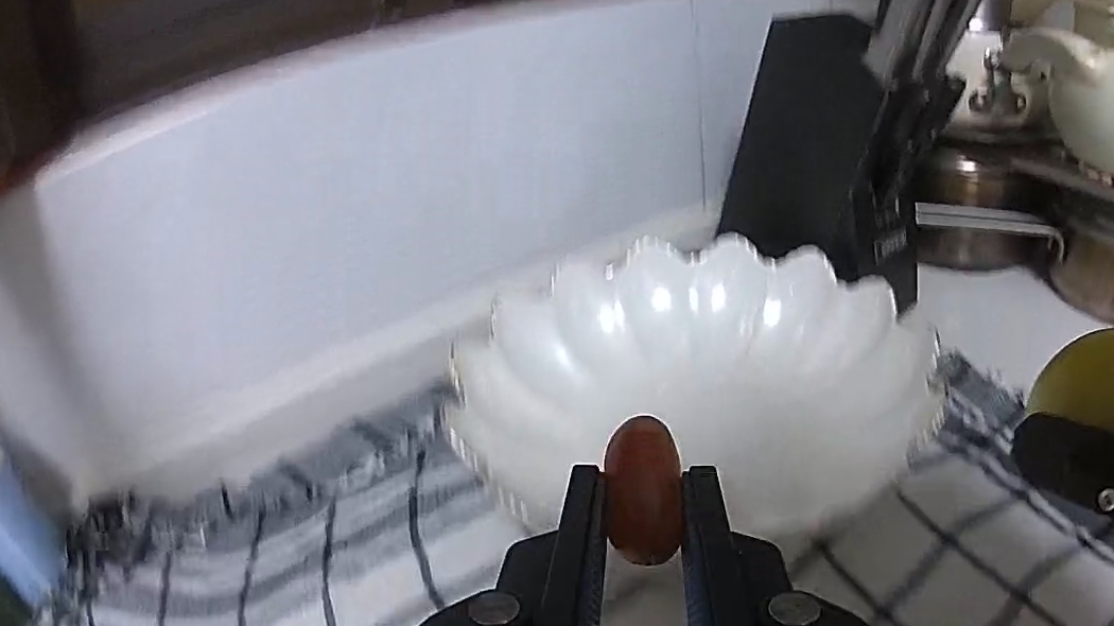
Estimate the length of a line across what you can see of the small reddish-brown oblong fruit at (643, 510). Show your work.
Real span ≈ 2.9 cm
Endpoints: (641, 416), (645, 563)
Span in the image = √((645 − 641)² + (563 − 416)²) = 147 px
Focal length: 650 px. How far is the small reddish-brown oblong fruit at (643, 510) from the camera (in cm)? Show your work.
Distance = focal length × real span / span in the image = 650 × 2.9 / 147 = 12.8 cm
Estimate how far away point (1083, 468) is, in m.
0.12
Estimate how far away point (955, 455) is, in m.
0.36
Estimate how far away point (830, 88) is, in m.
0.40
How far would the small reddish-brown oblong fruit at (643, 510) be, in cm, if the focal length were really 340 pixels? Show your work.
Distance = focal length × real span / span in the image = 340 × 2.9 / 147 = 6.7 cm
